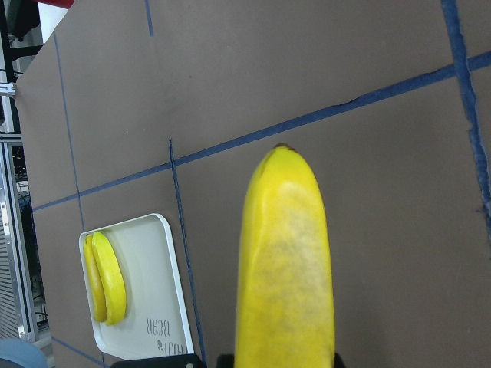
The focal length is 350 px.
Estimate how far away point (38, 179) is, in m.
1.032
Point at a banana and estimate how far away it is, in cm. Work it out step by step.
Position in the image: (285, 304)
Edges: (239, 256), (329, 256)
Size in pixels = 329 - 239 = 90 px
Actual size: about 3.6 cm
Depth = focal length * actual size / size in pixels = 350 * 3.6 / 90 = 14.0 cm
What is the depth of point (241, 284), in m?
0.142
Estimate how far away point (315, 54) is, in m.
0.359
